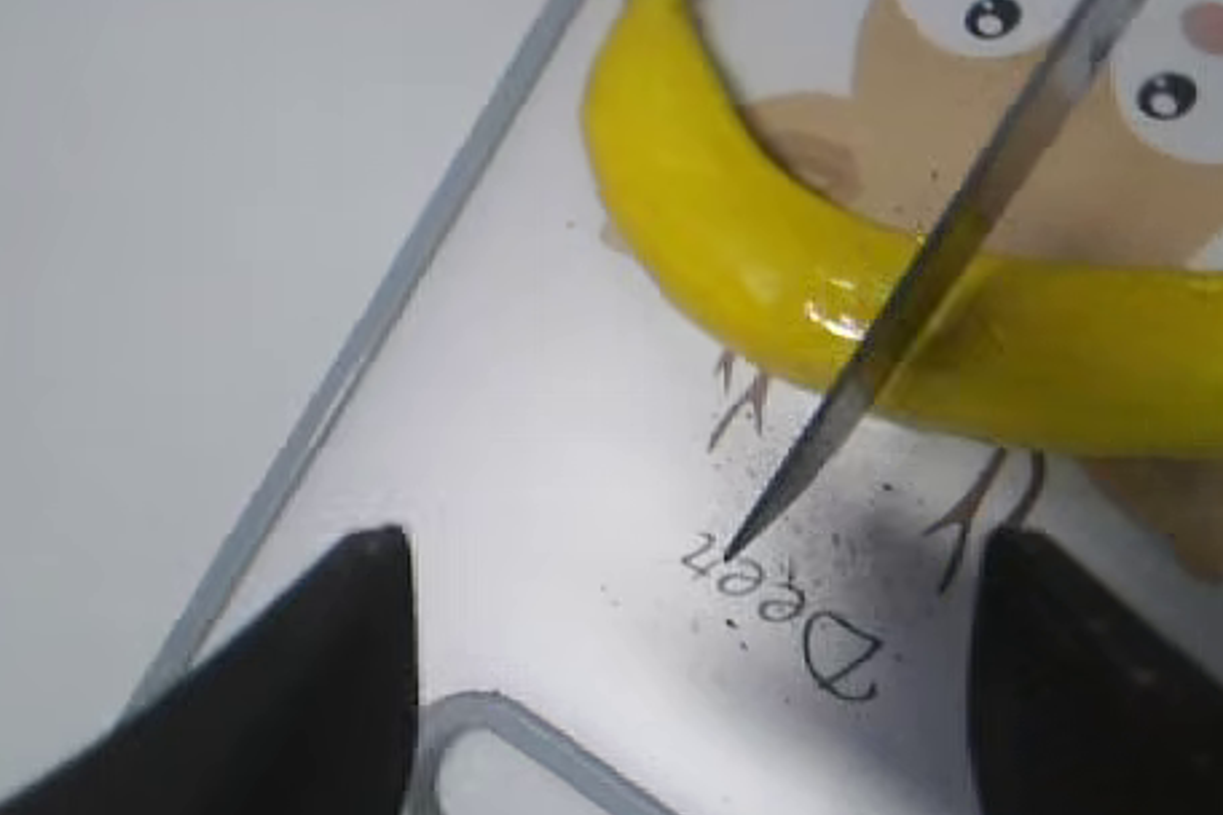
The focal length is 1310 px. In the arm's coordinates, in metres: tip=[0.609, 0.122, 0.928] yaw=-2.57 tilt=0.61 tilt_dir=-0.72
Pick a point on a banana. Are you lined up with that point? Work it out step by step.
Banana: at (741, 239)
Where the gripper would land, going straight down: (825, 608)
Gap right in the image: about -0.012 m
Gap up in the image: about 0.067 m
Image right, in the arm's axes = (cos(yaw), sin(yaw)) = (cos(-2.57), sin(-2.57)) = (-0.841, -0.541)
Image up, in the arm's axes = (-sin(yaw), cos(yaw)) = (0.541, -0.841)
Move = gap right * image right + gap up * image up = -0.012 * (-0.841, -0.541) + 0.067 * (0.541, -0.841) = (0.046, -0.050) m
Goal = tip + move = (0.609, 0.122) + (0.046, -0.050) = (0.655, 0.072) m
Distance to move = sqrt(0.046^2 + (-0.050)^2) = 0.068 m
Lined up (within 0.02 m)? 0.068 >= 0.02, so no
